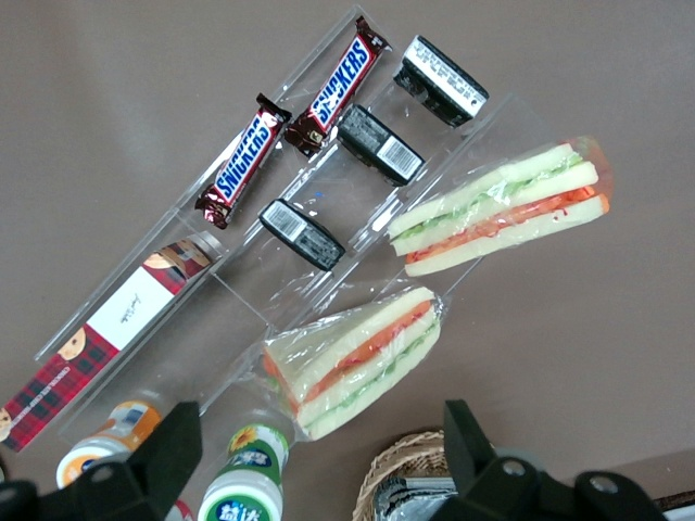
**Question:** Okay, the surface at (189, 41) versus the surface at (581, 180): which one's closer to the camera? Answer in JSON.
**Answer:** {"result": "surface at (581, 180)"}

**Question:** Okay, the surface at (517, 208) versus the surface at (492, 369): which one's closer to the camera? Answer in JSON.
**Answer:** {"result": "surface at (517, 208)"}

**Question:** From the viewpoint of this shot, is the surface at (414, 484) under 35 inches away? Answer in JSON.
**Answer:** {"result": true}

